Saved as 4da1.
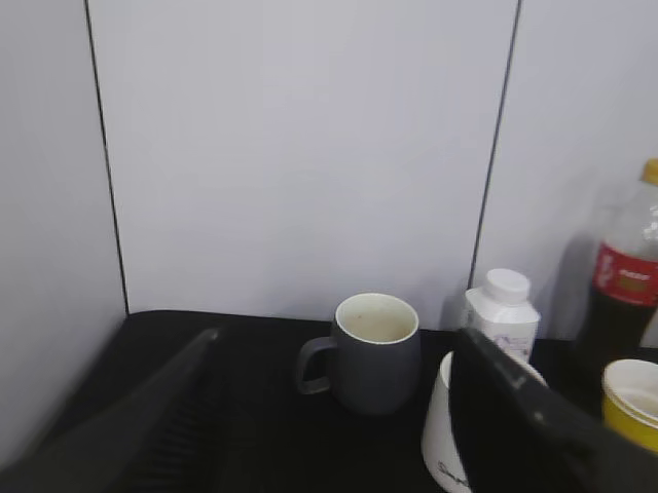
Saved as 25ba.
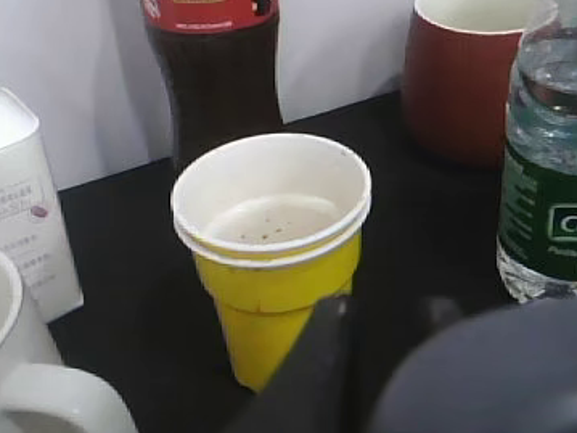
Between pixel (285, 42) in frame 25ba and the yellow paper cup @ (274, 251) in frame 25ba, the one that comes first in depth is the yellow paper cup @ (274, 251) in frame 25ba.
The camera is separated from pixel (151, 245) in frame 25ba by 381 mm.
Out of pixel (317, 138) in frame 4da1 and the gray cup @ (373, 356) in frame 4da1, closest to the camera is the gray cup @ (373, 356) in frame 4da1.
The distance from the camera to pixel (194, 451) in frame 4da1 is 85 mm.
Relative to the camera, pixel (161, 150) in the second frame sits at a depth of 440 mm.
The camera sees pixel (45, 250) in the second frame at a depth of 329 mm.
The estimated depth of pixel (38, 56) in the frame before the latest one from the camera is 413 mm.
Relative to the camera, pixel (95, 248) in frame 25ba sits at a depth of 382 mm.
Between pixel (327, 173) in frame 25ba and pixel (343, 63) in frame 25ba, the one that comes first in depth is pixel (327, 173) in frame 25ba.
